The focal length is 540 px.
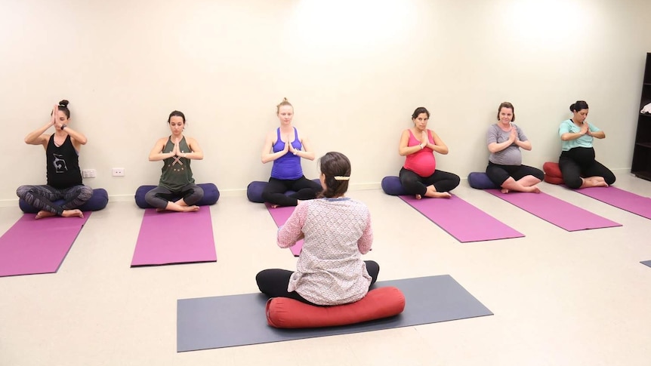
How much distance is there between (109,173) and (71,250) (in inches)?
56.8

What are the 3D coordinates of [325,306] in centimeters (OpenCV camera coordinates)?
(0, 68, 302)

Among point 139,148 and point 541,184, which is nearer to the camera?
point 139,148

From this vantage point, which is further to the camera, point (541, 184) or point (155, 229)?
point (541, 184)

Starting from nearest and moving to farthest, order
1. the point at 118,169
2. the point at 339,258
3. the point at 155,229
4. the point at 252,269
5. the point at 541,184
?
the point at 339,258
the point at 252,269
the point at 155,229
the point at 118,169
the point at 541,184

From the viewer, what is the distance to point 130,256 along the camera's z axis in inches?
157

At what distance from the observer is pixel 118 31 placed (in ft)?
16.8

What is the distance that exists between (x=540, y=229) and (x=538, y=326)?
1875mm

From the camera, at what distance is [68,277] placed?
360 centimetres

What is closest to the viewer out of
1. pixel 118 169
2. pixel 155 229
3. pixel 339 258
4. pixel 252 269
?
pixel 339 258

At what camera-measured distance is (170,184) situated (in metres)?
5.18

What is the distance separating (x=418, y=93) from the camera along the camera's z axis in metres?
6.03

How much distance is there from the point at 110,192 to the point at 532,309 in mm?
4052

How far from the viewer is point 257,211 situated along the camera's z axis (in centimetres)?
518

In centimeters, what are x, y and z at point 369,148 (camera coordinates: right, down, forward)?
(49, -39, 602)

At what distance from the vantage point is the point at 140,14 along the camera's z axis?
5.14m

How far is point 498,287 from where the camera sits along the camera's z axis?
11.9 ft

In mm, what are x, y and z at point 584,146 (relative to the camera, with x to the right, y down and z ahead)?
(3039, -426, 6379)

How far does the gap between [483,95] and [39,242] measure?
15.6ft

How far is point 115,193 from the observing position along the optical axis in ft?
17.8

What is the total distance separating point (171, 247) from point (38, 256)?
36.3 inches

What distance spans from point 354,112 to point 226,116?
1.37 metres

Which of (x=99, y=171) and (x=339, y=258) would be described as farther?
(x=99, y=171)
